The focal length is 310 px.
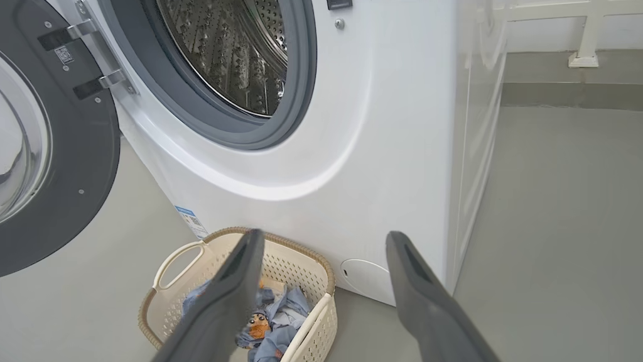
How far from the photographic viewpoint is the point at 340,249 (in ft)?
1.476

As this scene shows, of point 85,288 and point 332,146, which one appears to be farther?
point 85,288

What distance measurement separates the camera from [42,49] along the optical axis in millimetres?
389

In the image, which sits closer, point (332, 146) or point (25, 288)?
point (332, 146)

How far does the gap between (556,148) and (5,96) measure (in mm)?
1007

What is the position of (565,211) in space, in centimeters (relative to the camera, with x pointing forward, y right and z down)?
(57.4, 45.3, 5.7)

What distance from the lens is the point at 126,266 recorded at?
0.734 m

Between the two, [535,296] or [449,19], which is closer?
[449,19]

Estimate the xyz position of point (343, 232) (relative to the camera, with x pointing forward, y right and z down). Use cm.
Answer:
(42.0, 3.0, 7.0)

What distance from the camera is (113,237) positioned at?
0.844m

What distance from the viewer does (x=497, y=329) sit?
1.439 ft

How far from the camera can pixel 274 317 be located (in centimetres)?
46.0

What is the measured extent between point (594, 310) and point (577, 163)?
36.4 centimetres

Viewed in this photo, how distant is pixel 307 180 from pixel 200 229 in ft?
1.308

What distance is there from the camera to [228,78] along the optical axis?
0.524 m

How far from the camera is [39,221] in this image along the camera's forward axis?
45.4cm

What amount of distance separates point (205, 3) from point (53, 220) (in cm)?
42.4

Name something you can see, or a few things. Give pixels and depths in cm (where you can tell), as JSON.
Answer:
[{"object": "basket", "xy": [310, 340], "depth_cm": 35.6}, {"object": "crumpled light blue clothes", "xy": [275, 327]}, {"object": "white washing machine", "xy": [391, 126], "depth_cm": 28.1}, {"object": "white railing", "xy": [591, 13], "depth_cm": 77.4}]
